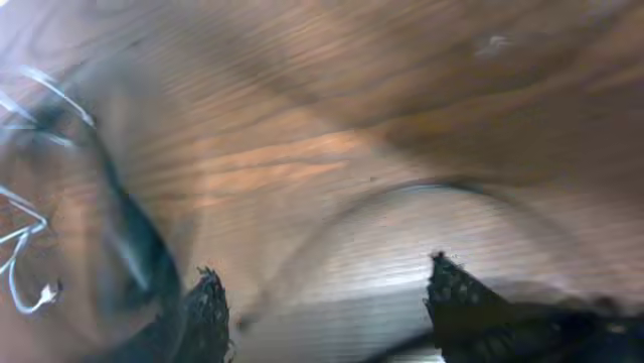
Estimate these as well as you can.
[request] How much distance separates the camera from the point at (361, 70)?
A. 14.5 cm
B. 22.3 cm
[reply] B.
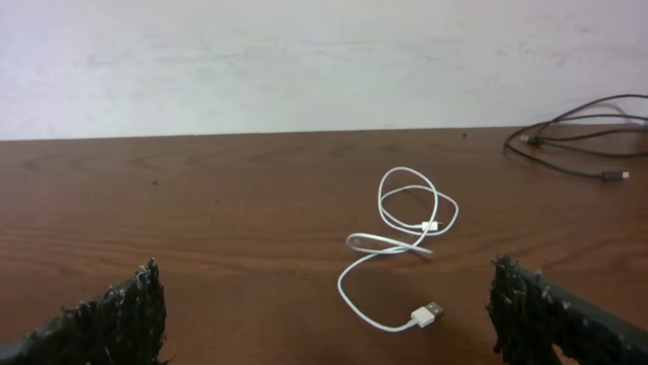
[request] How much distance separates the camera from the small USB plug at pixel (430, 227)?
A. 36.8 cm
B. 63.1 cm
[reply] A.
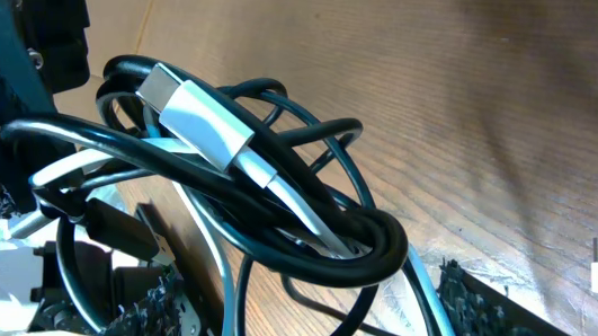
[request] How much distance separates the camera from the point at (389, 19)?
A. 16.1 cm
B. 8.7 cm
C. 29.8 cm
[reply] C.
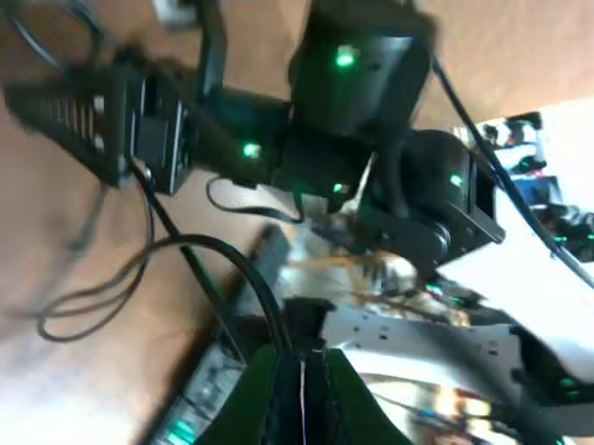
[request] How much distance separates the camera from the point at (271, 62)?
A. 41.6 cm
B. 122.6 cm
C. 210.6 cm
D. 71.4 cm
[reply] D.
